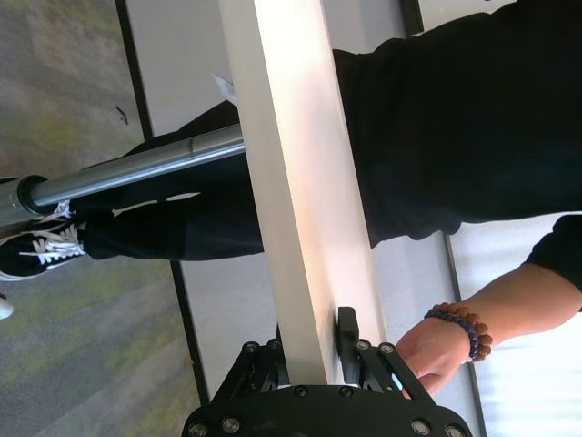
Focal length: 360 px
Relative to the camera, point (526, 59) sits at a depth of 45.9 centimeters.
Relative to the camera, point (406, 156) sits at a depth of 55.1 centimeters.
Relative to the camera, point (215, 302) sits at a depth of 137.5 centimeters.
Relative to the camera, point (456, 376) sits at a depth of 117.3 centimeters.
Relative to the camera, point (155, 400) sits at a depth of 117.3 centimeters.
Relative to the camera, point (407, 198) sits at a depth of 57.6 centimeters.
